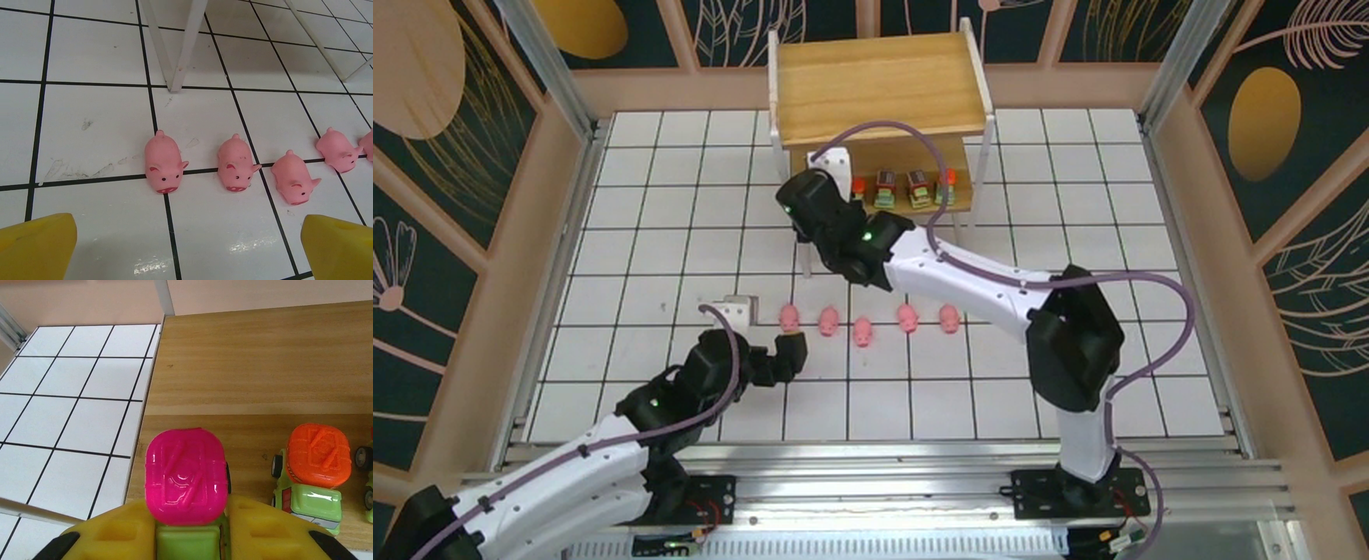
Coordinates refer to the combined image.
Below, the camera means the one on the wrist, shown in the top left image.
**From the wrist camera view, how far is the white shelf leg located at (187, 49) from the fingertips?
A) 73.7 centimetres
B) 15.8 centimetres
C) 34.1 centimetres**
B

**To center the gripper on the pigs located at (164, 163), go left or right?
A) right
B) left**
B

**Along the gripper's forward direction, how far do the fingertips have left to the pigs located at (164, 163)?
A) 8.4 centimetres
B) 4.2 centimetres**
A

